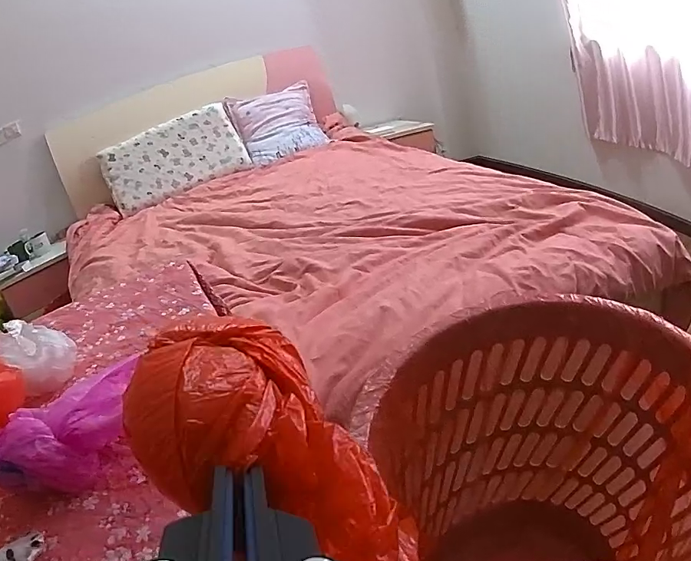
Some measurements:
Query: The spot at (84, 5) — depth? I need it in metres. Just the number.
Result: 1.85
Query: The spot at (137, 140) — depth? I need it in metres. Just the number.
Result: 2.03
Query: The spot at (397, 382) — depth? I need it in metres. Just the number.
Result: 0.31
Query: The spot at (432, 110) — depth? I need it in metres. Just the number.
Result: 2.98
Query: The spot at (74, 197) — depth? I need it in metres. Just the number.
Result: 2.03
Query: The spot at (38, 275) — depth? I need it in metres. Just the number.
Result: 1.81
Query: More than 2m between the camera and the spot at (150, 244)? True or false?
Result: False.
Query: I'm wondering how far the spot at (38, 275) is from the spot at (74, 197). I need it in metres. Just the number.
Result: 0.45
